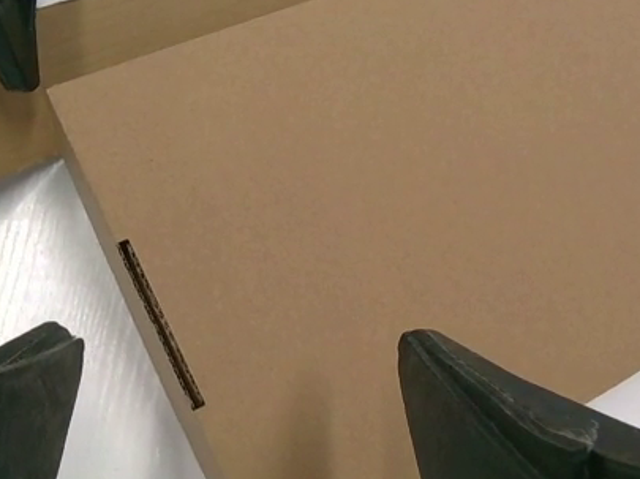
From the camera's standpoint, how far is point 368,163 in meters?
0.232

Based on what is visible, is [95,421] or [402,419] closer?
[402,419]

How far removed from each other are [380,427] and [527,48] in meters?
0.164

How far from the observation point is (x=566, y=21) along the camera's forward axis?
0.274 m

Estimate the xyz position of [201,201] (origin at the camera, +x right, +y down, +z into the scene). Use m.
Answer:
(-0.041, -0.013, 0.211)

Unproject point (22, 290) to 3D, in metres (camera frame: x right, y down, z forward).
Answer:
(-0.121, 0.021, 0.240)

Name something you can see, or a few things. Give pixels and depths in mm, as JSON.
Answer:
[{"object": "narrow slit", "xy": [160, 323], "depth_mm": 196}]

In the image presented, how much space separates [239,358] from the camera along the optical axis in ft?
0.660

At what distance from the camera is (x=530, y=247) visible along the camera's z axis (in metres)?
0.242

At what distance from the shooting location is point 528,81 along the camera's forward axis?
26.1cm

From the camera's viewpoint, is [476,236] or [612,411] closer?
[476,236]

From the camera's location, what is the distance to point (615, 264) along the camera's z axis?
0.251 m

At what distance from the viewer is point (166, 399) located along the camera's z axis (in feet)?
0.803

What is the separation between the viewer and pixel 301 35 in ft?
0.779

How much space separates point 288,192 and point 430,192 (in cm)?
5.4

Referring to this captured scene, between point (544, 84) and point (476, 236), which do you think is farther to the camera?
point (544, 84)

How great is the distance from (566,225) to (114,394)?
0.189 metres

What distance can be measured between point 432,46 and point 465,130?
0.036 metres
